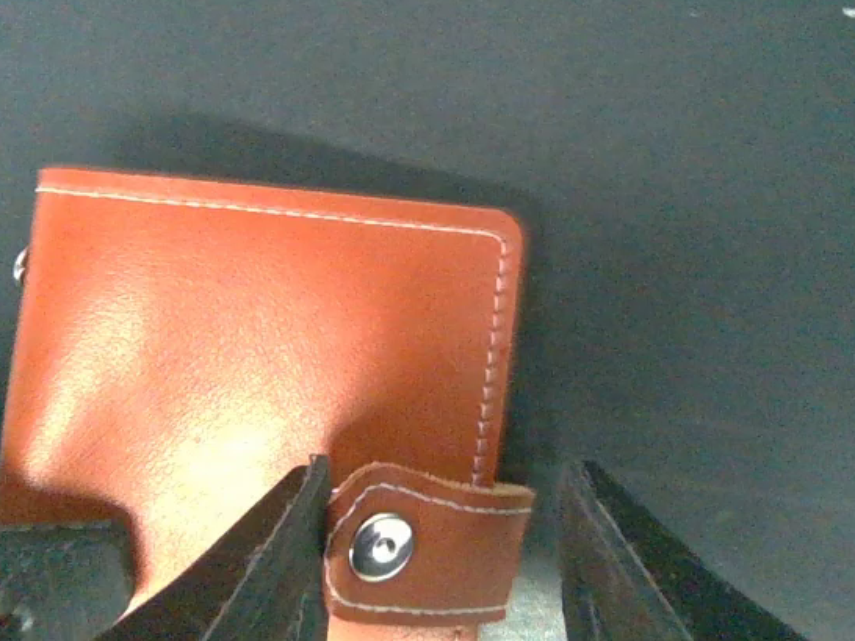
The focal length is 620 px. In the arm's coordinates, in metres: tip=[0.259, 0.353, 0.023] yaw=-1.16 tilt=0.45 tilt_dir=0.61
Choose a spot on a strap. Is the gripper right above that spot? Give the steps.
Strap: pixel (429, 539)
Going straight down, the gripper lands at: (448, 496)
Error right in the picture ≈ -0.002 m
Error up in the picture ≈ -0.005 m
Picture right, in the arm's axes = (cos(yaw), sin(yaw)) = (cos(-1.16), sin(-1.16)) = (0.399, -0.917)
Picture up, in the arm's axes = (-sin(yaw), cos(yaw)) = (0.917, 0.399)
Move = error right × picture right + error up × picture up = -0.002 × (0.399, -0.917) + (-0.005) × (0.917, 0.399) = (-0.005, 0.000) m
New position = tip + move = (0.259, 0.353) + (-0.005, 0.000) = (0.254, 0.353) m
Distance to move = √((-0.005)² + 0.000²) = 0.005 m
Lined up (within 0.02 m)? 0.005 < 0.02, so yes
